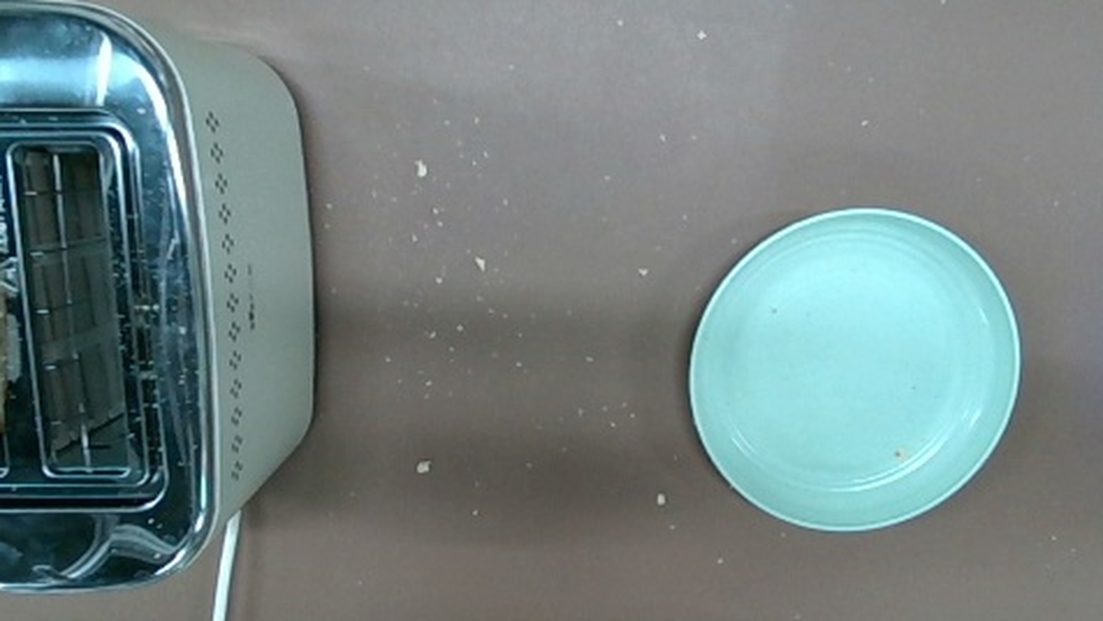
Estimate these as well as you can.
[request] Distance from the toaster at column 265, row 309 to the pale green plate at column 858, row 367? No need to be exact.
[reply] approx. 35 cm
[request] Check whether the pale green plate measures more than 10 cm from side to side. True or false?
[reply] true
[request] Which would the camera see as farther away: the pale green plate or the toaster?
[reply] the pale green plate
